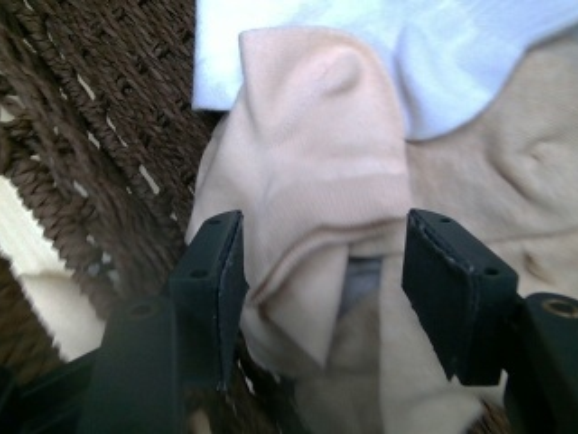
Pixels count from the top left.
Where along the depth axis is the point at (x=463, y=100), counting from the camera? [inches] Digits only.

5.2

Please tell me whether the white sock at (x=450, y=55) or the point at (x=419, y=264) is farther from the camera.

white sock at (x=450, y=55)

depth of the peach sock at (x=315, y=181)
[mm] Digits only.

128

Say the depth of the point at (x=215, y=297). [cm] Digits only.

7.0

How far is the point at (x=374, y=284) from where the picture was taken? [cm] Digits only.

14.7

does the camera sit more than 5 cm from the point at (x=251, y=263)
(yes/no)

Yes.

